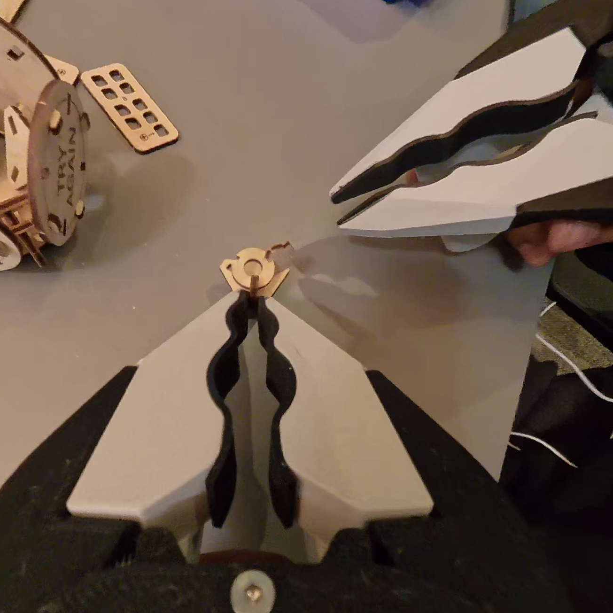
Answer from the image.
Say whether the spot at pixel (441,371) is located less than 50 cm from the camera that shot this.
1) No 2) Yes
2)
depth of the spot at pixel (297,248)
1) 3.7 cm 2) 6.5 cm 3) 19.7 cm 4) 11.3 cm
3)
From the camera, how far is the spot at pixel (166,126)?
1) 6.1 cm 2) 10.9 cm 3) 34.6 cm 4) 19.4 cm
4)
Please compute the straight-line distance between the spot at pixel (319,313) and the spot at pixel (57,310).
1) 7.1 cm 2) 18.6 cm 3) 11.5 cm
3)
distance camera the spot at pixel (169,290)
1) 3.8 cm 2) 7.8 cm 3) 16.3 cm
3)
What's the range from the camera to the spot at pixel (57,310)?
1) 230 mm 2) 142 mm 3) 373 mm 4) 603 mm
2)
